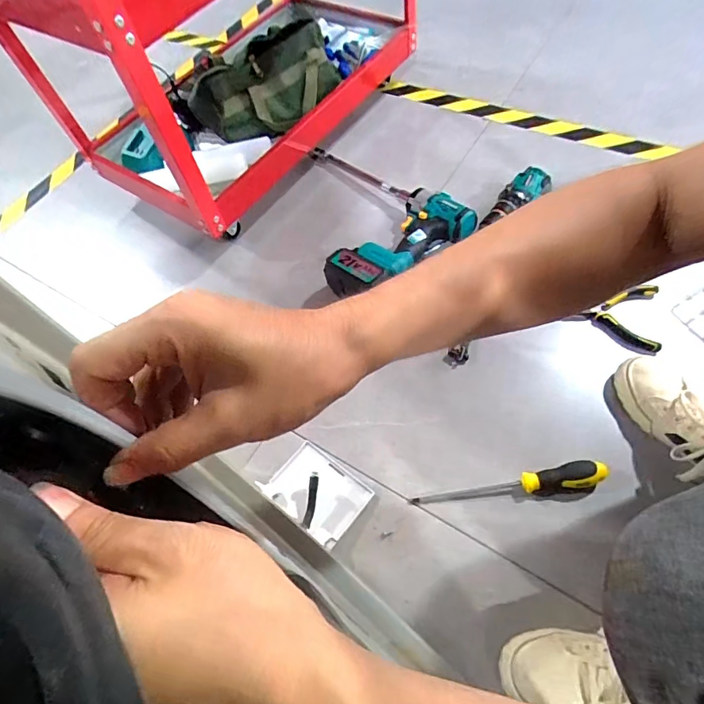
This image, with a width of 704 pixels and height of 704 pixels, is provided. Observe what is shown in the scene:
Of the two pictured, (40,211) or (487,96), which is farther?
(487,96)

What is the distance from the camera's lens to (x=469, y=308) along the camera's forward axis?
0.239 m

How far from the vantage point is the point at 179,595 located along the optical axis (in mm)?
147

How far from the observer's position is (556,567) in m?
0.521

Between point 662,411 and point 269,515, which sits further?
point 662,411

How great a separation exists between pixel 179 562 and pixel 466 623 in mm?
454

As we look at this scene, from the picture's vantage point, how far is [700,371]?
594mm

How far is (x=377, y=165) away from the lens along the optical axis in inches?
32.79

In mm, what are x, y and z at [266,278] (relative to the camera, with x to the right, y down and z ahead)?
(-142, -122, 761)

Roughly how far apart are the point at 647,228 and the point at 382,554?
1.448 feet

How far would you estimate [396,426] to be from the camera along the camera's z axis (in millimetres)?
629

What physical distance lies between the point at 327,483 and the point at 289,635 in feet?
1.450

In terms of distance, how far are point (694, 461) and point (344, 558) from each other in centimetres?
40.0

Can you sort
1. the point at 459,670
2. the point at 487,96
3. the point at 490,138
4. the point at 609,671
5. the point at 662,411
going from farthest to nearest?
the point at 487,96
the point at 490,138
the point at 662,411
the point at 459,670
the point at 609,671

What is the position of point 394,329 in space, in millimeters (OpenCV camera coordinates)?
(20, -11, 212)

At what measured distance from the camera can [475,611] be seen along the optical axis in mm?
510

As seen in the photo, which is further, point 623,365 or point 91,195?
point 91,195

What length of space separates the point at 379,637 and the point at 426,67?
84.4 centimetres

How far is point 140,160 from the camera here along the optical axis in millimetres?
765

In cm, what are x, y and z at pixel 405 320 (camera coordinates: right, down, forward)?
(2.5, -1.5, 21.5)

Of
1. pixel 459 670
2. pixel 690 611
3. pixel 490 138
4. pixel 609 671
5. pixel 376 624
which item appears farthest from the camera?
pixel 490 138

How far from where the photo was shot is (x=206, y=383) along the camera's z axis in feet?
0.623

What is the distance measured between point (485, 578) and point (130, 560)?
0.474 m
